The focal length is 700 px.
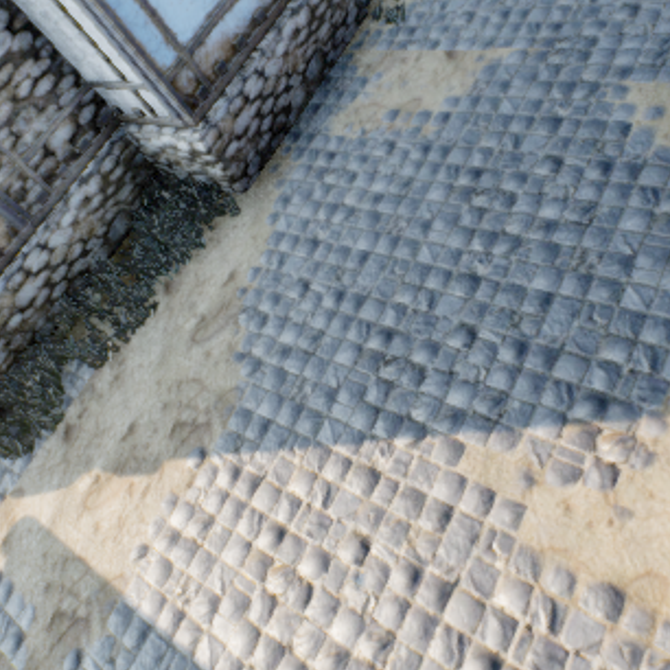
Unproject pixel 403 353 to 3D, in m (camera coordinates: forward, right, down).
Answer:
(6.46, 0.63, 0.14)

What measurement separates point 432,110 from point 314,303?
2731mm

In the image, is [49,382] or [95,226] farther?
[95,226]

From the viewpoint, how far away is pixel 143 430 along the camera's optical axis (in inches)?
294

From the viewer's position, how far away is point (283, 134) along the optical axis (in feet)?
29.4

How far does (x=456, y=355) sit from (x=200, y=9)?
5.02 metres

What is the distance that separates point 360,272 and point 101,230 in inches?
155

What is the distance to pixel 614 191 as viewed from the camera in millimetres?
6297

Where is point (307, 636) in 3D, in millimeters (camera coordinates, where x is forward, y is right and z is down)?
(5595, -213, 2252)

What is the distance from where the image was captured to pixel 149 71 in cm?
753

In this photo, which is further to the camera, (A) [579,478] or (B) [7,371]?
(B) [7,371]

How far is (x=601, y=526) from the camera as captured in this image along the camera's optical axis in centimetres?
503

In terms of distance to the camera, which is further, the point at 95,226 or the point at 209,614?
the point at 95,226

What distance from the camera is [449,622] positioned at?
517 cm

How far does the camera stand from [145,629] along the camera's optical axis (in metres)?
6.27

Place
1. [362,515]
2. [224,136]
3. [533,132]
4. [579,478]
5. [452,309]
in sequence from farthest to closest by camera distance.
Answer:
[224,136]
[533,132]
[452,309]
[362,515]
[579,478]

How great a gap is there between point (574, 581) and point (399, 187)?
429cm

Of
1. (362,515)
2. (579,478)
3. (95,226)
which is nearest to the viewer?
(579,478)

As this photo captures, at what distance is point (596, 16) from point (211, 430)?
6.10m

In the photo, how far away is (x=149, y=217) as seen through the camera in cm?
934

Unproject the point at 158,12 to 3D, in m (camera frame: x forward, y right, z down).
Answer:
(7.41, -1.96, -3.61)

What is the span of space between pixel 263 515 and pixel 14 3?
6372 mm

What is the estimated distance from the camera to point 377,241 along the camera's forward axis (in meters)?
7.30
